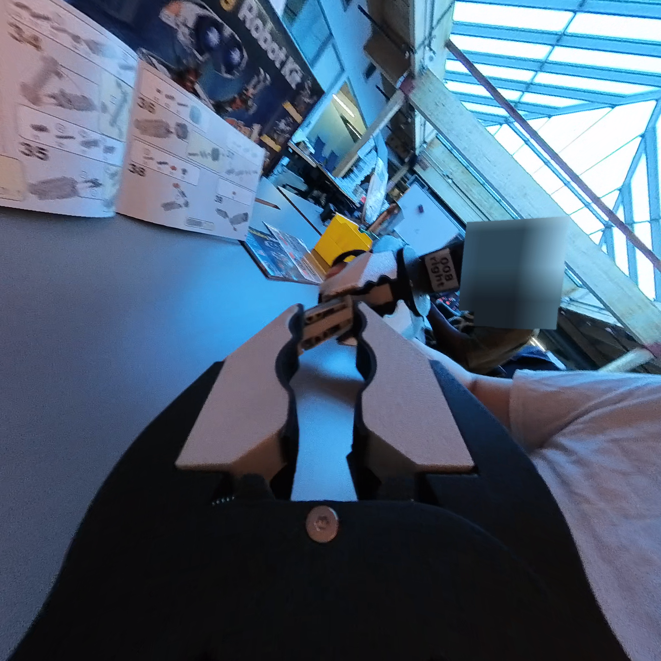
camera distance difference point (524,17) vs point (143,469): 442 cm
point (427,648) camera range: 4 cm
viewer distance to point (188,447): 7 cm
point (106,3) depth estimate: 19 cm
